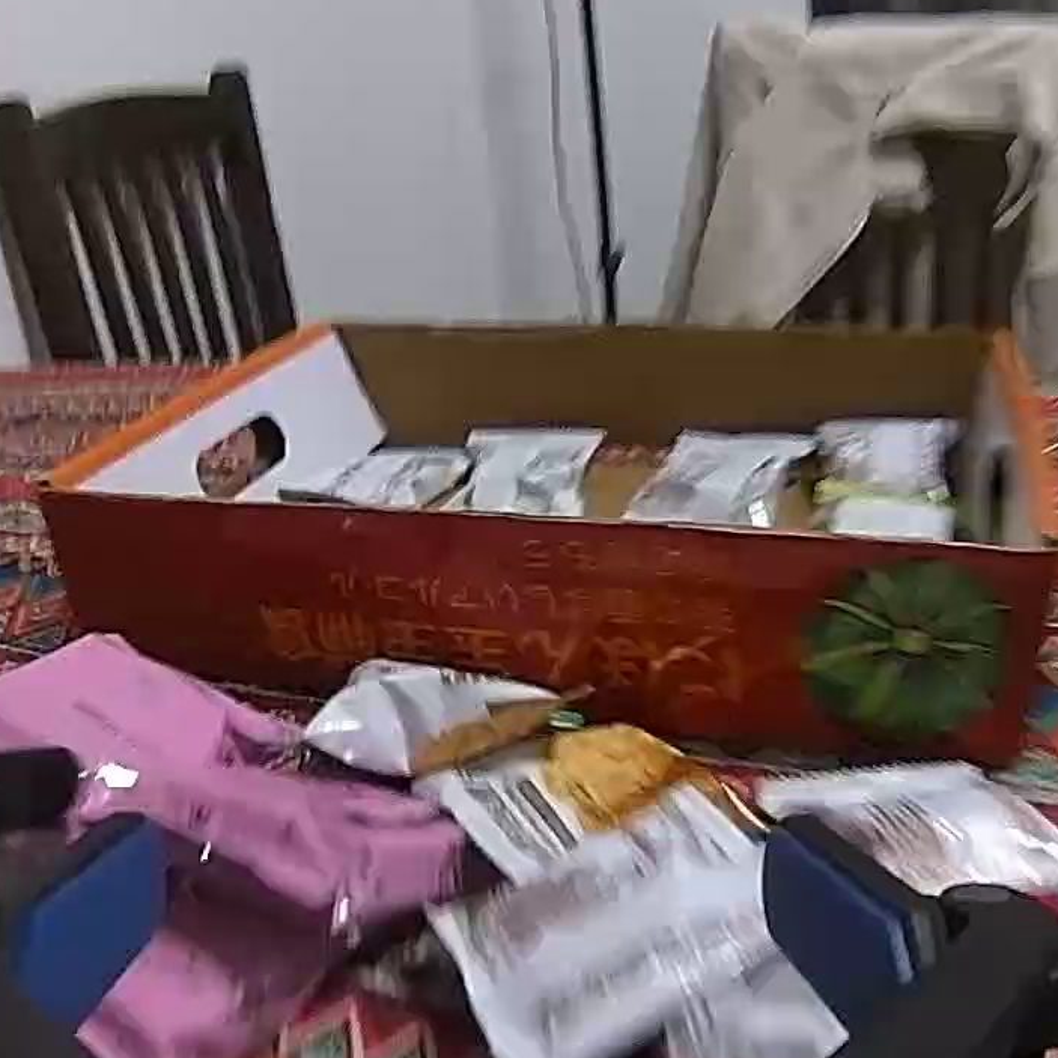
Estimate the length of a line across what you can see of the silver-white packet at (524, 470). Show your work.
Real size ≈ 4.8 cm
Edges: (475, 470), (585, 472)
Size in pixels = √((585 − 475)² + (472 − 470)²) = 110 px
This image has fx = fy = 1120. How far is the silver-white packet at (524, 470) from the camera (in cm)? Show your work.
Depth = focal length × real size ÷ size in pixels = 1120 × 4.8 ÷ 110 = 48.9 cm
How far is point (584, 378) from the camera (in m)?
0.523
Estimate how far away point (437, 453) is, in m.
0.531
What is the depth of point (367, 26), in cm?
152.7
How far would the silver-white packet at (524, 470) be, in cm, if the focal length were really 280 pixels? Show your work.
Depth = focal length × real size ÷ size in pixels = 280 × 4.8 ÷ 110 = 12.2 cm
